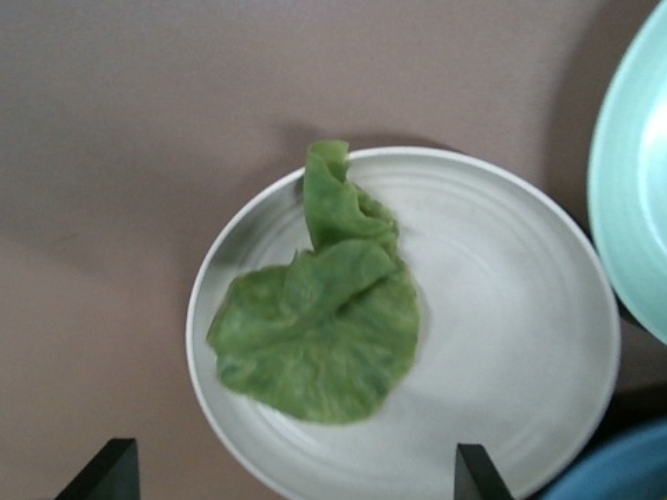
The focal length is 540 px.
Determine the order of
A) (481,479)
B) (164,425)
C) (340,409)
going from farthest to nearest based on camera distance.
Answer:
(164,425) → (340,409) → (481,479)

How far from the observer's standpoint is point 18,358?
11.81 inches

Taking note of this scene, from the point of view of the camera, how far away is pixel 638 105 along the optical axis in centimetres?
21.2

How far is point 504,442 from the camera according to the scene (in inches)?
10.59

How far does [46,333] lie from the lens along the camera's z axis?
0.293m

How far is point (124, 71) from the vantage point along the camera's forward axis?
0.802ft

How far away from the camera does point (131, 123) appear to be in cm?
25.2

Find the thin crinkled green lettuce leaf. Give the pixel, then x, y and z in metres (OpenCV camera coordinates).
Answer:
[321,323], at (-0.006, 0.035, 0.256)

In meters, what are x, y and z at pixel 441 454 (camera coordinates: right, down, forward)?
(0.057, 0.109, 0.280)

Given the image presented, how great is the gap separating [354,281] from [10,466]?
0.259m

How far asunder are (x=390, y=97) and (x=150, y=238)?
0.444 ft

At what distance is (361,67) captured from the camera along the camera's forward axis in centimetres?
23.4

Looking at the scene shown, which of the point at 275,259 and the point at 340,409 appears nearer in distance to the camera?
the point at 275,259

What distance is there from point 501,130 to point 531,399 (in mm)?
131

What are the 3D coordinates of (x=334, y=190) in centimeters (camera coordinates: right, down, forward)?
(0.1, -2.4, 22.1)

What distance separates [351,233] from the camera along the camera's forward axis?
23.2 cm

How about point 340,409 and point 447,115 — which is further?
point 340,409

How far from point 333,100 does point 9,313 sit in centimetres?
21.1
